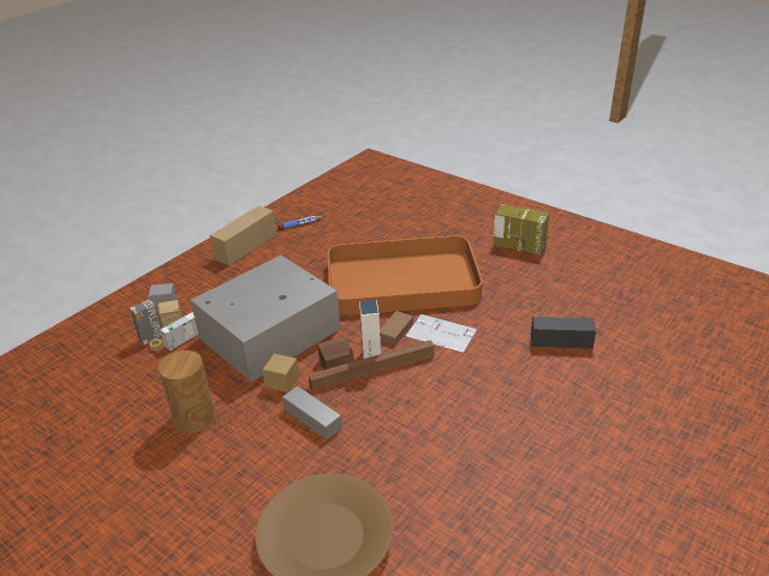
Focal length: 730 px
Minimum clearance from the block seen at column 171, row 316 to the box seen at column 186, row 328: 0.9 in
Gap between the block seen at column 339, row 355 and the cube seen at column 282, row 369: 1.3 in
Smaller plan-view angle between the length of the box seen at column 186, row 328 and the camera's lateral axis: 46°
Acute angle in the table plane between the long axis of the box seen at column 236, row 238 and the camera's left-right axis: 55°
